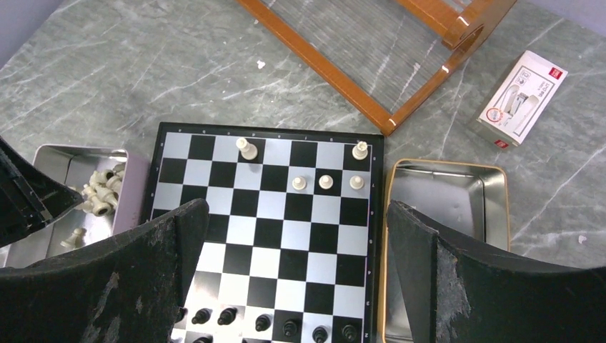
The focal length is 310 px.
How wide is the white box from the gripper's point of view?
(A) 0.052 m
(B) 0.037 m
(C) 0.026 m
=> (A)
